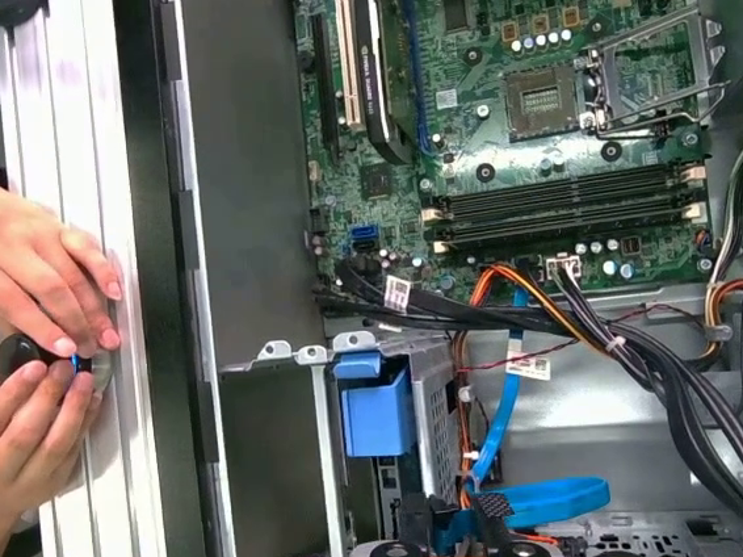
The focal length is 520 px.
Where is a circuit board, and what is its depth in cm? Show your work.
Pixel: (488, 84)
Edge pixels: (307, 147), (705, 147)
Size in pixels = 705 - 307 = 398 px
Actual size ≈ 24.7 cm
Depth = focal length * actual size / size in pixels = 520 * 24.7 / 398 = 32.3 cm
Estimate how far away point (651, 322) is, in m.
0.311
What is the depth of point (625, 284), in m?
0.306
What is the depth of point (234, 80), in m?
0.260
